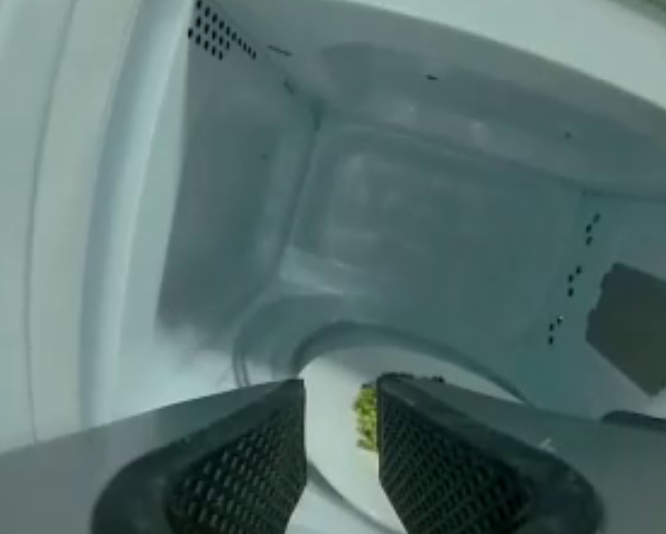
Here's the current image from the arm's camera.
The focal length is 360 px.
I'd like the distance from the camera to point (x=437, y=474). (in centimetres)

8.6 centimetres

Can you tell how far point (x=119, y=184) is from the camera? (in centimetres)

10.0 centimetres

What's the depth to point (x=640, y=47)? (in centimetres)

7.3 centimetres

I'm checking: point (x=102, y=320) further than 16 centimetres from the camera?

No

